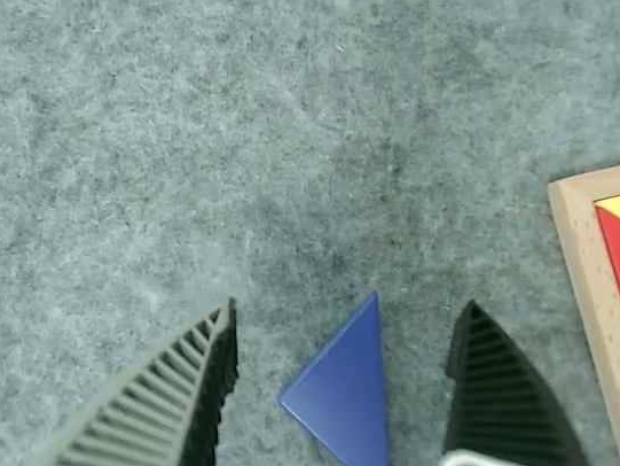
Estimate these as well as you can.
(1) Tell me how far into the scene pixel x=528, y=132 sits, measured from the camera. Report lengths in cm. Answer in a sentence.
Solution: I'd estimate 19.1 cm.
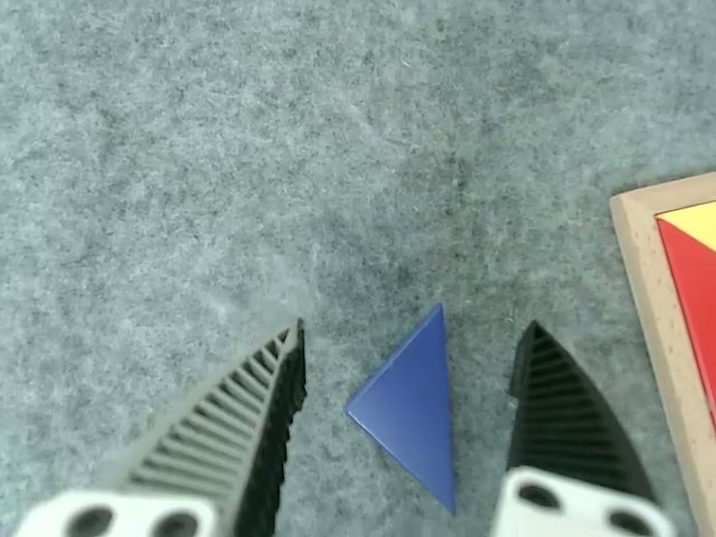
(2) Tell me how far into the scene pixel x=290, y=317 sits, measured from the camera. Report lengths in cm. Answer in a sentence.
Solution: I'd estimate 17.5 cm.
